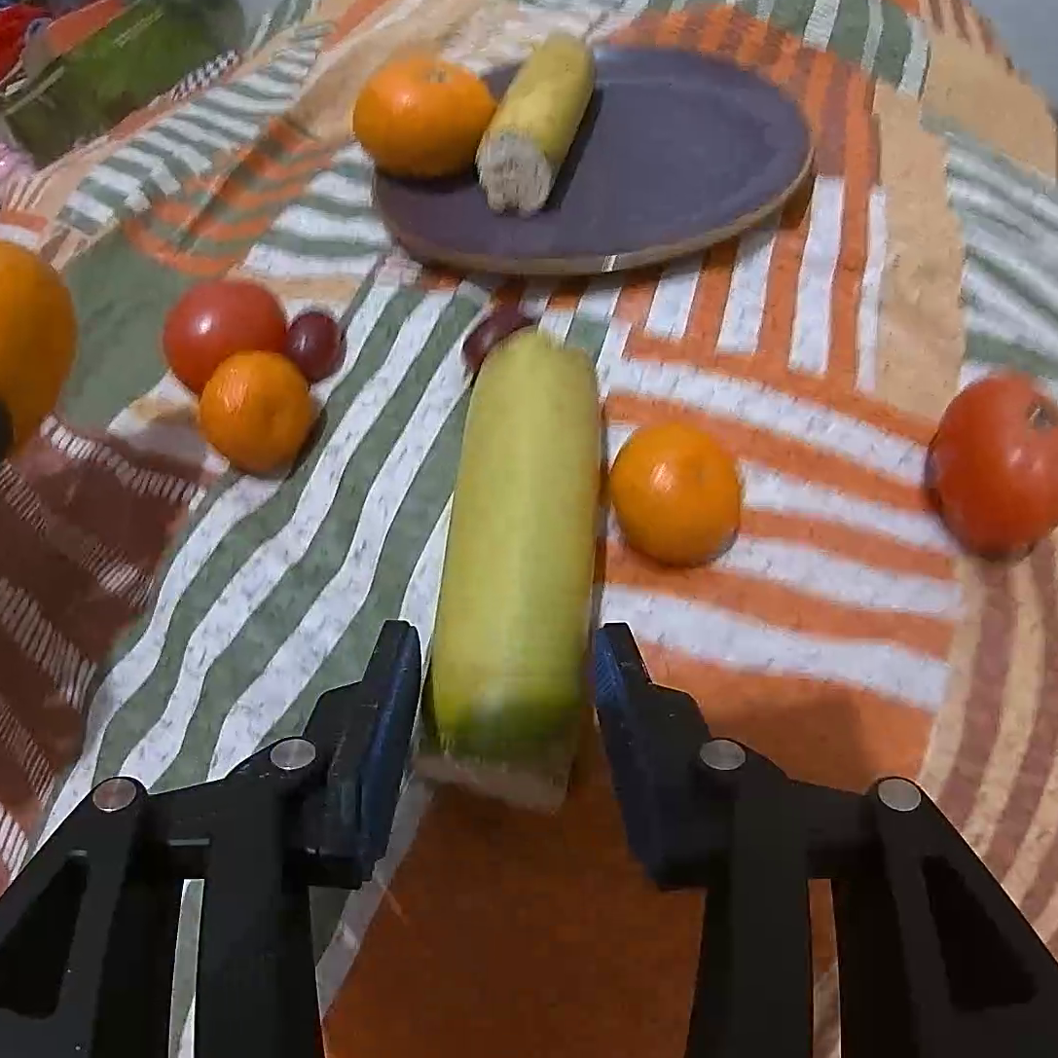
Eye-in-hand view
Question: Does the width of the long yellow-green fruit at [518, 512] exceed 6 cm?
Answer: No.

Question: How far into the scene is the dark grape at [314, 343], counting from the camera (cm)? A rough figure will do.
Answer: It's roughly 20 cm from the lens.

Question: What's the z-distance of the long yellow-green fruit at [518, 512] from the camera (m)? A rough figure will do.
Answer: Roughly 0.13 m from the viewpoint.

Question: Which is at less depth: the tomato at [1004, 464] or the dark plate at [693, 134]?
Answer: The tomato.

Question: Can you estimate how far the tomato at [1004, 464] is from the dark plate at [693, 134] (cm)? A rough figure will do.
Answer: It's about 19 cm.

